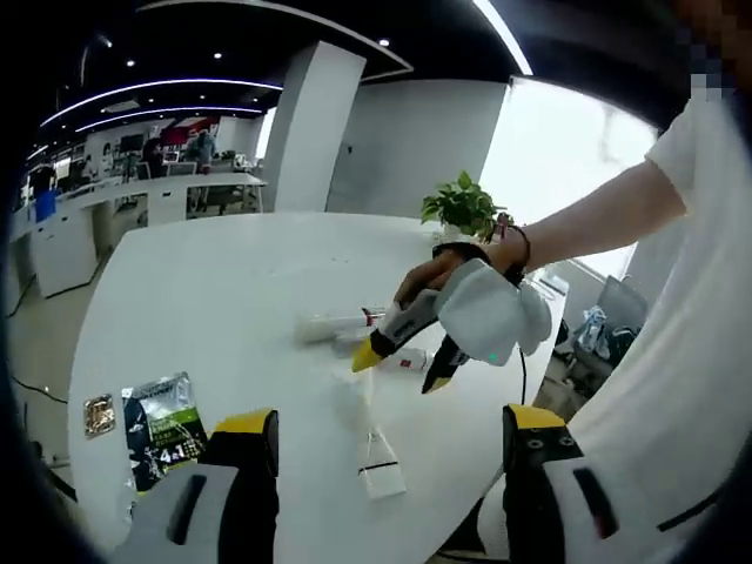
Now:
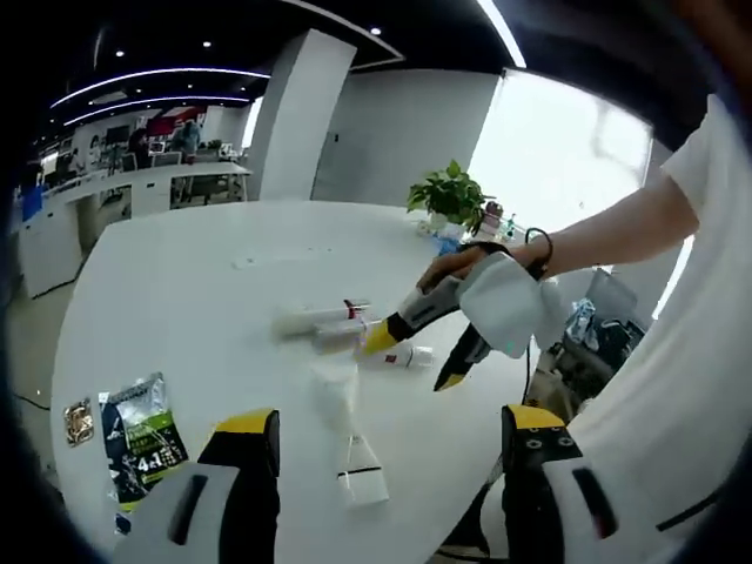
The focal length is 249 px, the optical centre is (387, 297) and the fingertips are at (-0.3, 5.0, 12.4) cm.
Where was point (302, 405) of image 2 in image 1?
[323, 406]
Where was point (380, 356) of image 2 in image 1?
[393, 361]
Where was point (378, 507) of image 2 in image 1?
[396, 499]
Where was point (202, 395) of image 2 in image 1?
[225, 394]
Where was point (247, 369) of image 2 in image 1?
[269, 372]
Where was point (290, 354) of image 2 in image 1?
[311, 358]
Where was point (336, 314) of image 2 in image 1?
[354, 321]
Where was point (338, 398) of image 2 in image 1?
[357, 400]
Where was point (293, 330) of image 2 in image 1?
[313, 336]
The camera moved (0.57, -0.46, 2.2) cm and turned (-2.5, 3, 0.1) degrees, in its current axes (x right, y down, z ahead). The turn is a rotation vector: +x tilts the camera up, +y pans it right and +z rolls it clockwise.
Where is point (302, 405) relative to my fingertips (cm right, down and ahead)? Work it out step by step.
In image 1: (323, 406)
Lens distortion: too large to triangulate
Depth by eye ~ 25.9 cm
Right of the camera ~ -9.9 cm
Down from the camera ~ 12.6 cm
Offset = (right, down, depth) - fingertips = (-9.9, 12.6, 25.9) - (-0.3, 5.0, 12.4) = (-9.6, 7.6, 13.5) cm
Between the fingers? no
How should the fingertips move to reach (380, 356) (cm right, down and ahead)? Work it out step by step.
In image 1: (393, 361)
Lens distortion: small
Corrected for the turn = (393, 361) rotated by (2.5, -3, -0.1) degrees = (380, 350)
Parallax in y = 350 - 356 = -6 px, too small to triangulate
Depth by eye ~ 35.7 cm
Right of the camera = (x - centre x) * depth / focal length = (380 - 387) * 35.7 / 249 = -1.0 cm
Down from the camera = (y - centre y) * depth / focal length = (356 - 297) * 35.7 / 249 = 8.5 cm
Offset = (right, down, depth) - fingertips = (-1.0, 8.5, 35.7) - (-0.3, 5.0, 12.4) = (-0.7, 3.5, 23.3) cm
Between the fingers? no
